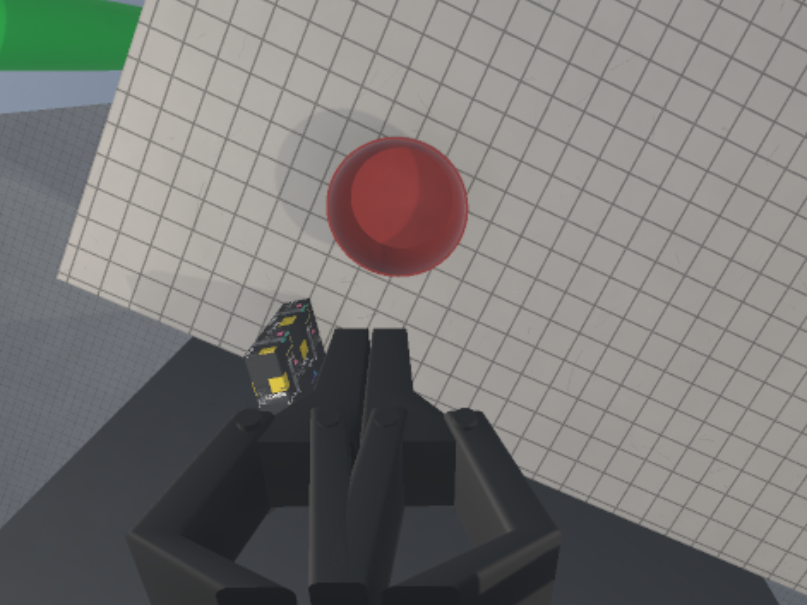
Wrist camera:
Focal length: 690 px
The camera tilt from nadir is 20 degrees.
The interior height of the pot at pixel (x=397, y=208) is 0.039 meters.
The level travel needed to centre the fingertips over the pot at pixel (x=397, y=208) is 0.038 meters.
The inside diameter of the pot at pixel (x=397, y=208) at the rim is 0.098 meters.
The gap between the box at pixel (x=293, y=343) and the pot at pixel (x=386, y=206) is 0.062 meters.
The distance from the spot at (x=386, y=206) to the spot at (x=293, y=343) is 0.124 meters.
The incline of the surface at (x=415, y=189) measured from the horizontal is 0 degrees.
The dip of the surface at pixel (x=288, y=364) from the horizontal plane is 89 degrees.
